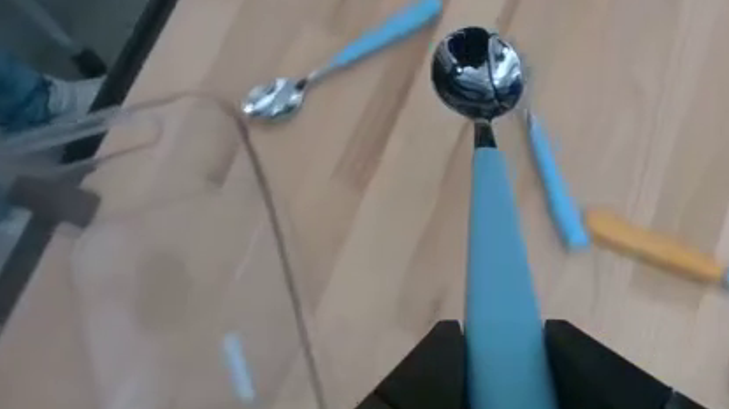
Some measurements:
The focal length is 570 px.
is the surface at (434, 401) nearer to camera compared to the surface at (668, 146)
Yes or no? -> yes
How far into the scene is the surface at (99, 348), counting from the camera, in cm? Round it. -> 39 centimeters
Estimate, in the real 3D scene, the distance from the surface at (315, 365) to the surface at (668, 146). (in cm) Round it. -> 28 centimeters
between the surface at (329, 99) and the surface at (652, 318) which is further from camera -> the surface at (329, 99)
